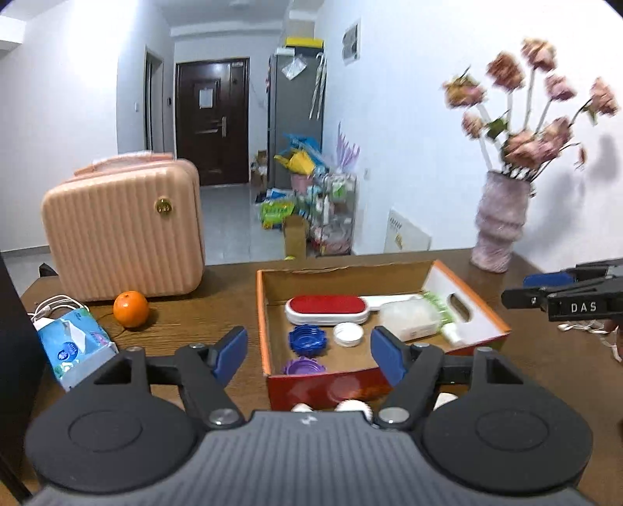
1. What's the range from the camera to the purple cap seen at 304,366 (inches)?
14 inches or so.
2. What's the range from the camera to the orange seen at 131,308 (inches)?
16 inches or so.
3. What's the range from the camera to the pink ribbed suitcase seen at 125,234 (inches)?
16 inches or so.
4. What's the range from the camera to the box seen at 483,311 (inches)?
15 inches or so.
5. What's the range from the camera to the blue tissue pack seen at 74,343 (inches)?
11 inches or so.
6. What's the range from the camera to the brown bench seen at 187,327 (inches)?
17 inches or so.
